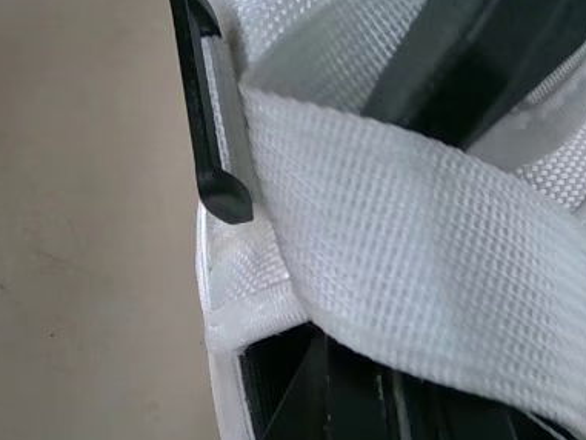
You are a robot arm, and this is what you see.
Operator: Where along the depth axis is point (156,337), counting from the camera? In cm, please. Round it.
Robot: about 14 cm
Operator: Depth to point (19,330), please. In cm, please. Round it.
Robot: about 13 cm
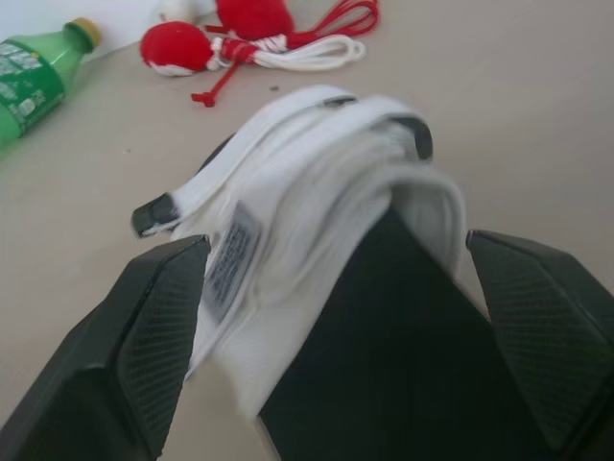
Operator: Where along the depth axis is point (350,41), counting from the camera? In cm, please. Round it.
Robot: about 30 cm
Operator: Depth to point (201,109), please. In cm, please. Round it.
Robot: about 31 cm
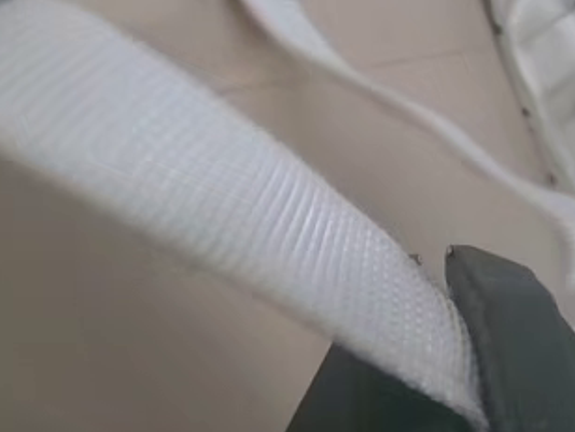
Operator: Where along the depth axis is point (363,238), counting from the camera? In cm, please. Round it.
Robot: about 7 cm
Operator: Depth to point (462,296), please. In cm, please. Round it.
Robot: about 7 cm
